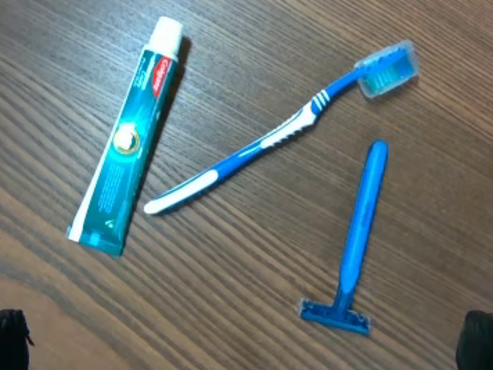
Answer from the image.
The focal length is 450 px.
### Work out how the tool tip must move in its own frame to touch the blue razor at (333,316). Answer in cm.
right 5.1, down 11.6 and forward 12.6

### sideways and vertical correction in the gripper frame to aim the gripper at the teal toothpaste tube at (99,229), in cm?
left 8.8 and down 7.6

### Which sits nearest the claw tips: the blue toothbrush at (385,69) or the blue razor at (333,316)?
blue razor

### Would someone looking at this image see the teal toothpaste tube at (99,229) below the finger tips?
no

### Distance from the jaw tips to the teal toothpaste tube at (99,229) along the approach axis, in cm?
15.7

